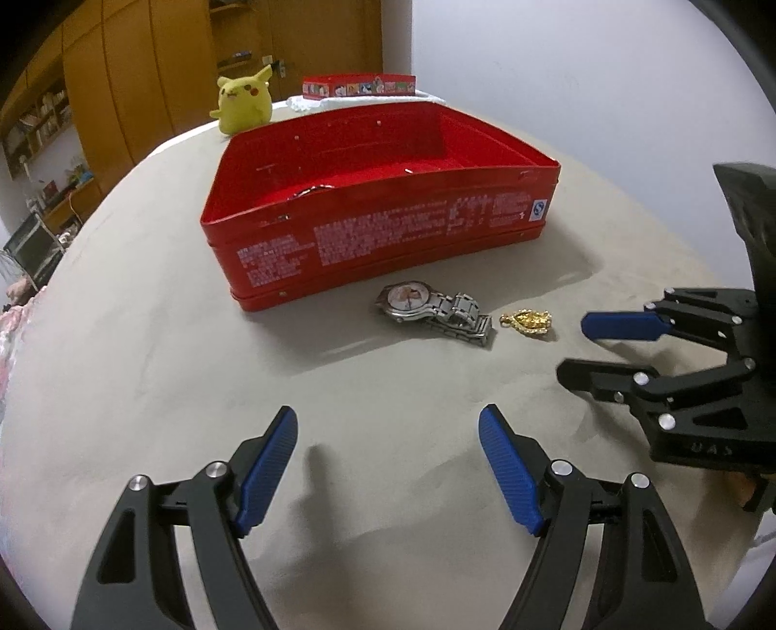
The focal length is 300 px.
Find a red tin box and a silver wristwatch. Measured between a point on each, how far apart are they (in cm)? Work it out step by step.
Red tin box: at (379, 232), depth ≈ 16.7 cm
Silver wristwatch: at (431, 307), depth ≈ 16.1 cm
Difference across the image ≈ 5.3 cm
Depth difference = 16.7 - 16.1 = 0.6 cm
Straight-line distance = sqrt(difference across the image^2 + depth difference^2) = sqrt(5.3^2 + 0.6^2) = 5.3 cm
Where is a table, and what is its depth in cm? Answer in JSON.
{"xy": [145, 387], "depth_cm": 14.0}
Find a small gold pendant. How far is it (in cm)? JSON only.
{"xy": [528, 321], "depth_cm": 16.3}
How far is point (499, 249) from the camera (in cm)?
21.0
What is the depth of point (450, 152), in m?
0.32
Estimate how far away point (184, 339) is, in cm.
16.3
